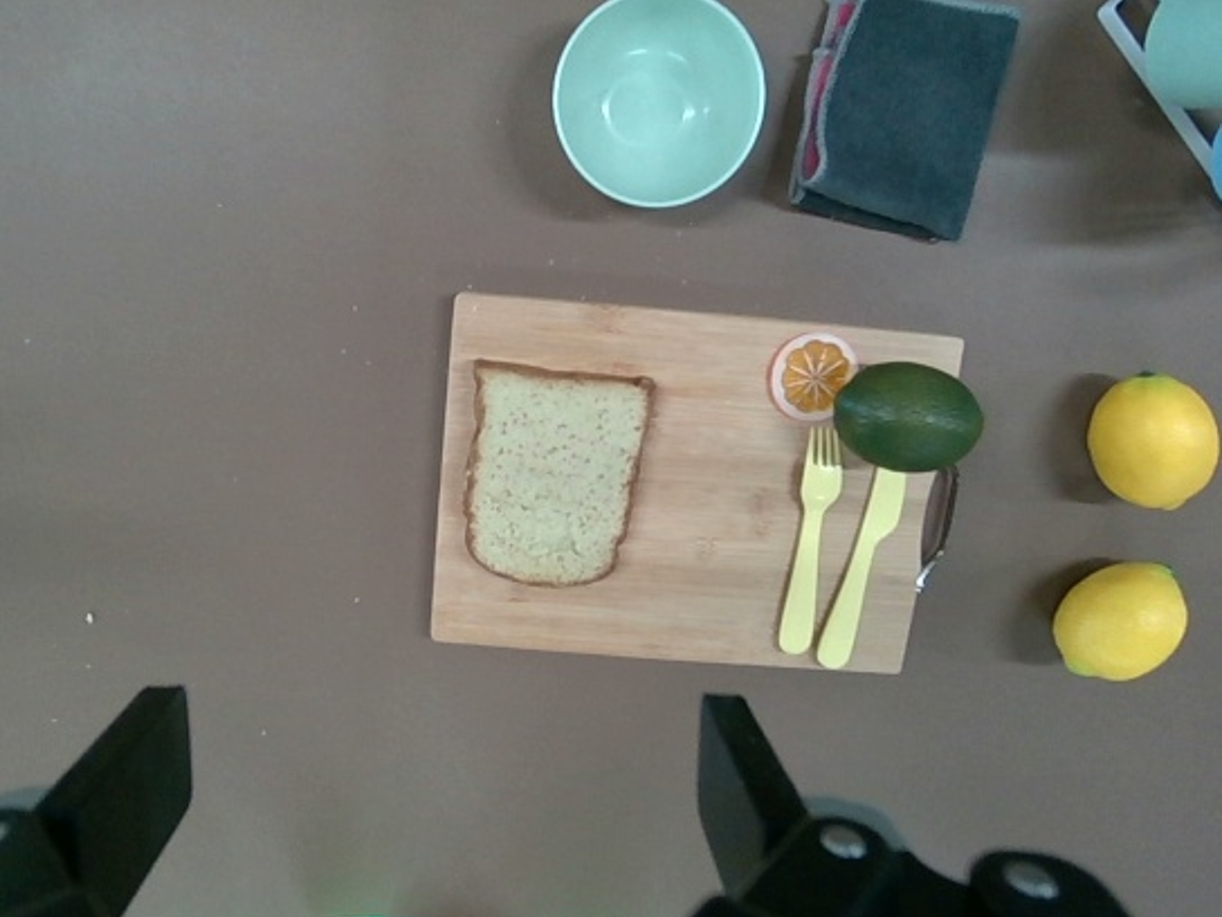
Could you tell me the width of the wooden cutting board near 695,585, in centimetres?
I'd estimate 23.6 centimetres.

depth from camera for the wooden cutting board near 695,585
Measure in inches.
About 23.3 inches.

